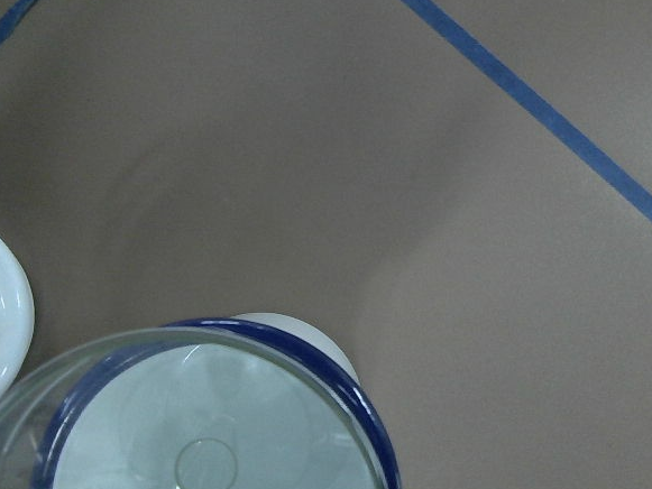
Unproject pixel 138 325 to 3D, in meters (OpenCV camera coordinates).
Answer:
(-0.089, 0.039, 0.251)

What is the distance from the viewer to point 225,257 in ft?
0.826

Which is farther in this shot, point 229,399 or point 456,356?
point 456,356

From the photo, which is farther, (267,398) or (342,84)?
(342,84)

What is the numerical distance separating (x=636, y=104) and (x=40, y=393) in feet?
0.943

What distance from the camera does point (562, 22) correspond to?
253 millimetres

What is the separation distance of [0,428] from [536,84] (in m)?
0.270

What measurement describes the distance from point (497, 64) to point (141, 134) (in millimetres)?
176

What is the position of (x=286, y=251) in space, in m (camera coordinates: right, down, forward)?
(-0.019, 0.004, 0.251)

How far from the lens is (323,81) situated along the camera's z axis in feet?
0.836

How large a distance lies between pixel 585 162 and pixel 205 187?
0.602 ft

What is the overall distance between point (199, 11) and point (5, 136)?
0.369 ft

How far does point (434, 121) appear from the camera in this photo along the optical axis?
0.827 feet

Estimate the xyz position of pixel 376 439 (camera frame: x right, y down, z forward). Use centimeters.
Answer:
(1.7, 6.7, 18.0)

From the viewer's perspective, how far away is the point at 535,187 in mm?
249

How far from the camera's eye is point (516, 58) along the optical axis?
0.828ft

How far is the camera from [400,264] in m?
0.249

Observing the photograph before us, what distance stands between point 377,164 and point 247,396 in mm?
126

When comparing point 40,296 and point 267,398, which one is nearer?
point 267,398

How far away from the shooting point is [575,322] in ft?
0.806

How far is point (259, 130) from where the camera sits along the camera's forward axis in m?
0.254
